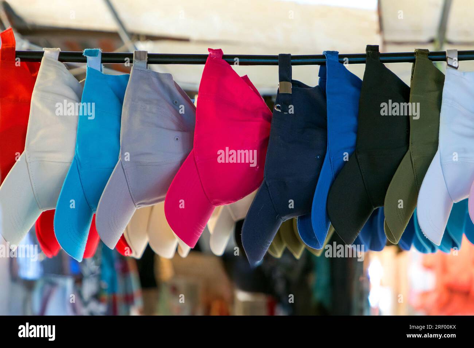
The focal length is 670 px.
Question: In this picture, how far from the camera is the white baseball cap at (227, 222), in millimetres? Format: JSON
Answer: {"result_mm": 1022}

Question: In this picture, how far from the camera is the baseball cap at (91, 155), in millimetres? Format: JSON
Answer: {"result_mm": 838}

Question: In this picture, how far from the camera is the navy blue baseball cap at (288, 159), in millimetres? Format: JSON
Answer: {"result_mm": 836}

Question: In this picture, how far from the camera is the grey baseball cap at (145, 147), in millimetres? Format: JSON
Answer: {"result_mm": 846}

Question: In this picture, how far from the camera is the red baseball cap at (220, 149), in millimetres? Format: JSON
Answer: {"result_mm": 840}

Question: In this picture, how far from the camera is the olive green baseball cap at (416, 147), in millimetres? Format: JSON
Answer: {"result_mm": 826}

